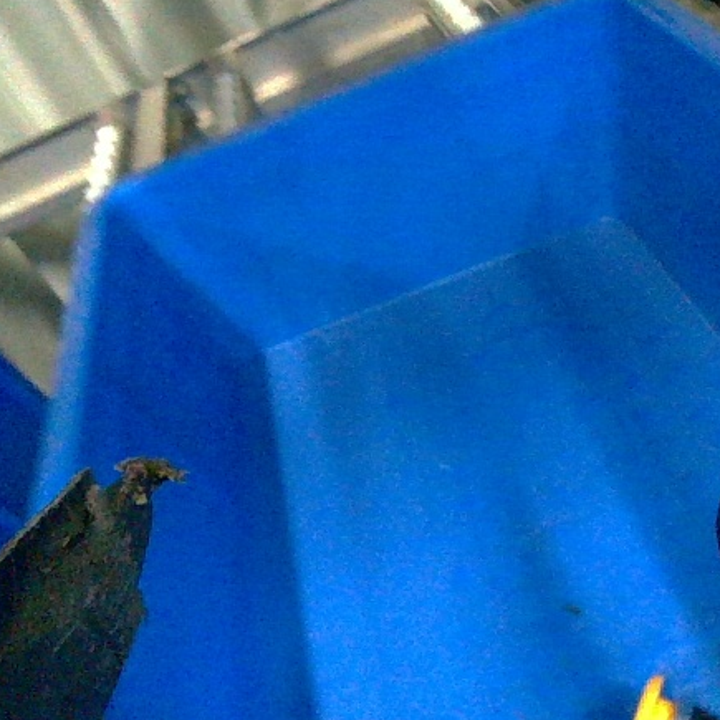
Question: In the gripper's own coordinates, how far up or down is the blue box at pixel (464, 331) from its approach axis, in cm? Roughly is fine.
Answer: 15 cm down

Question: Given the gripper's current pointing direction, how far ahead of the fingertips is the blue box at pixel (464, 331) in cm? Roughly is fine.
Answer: 33 cm

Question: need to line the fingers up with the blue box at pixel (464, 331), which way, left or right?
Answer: right

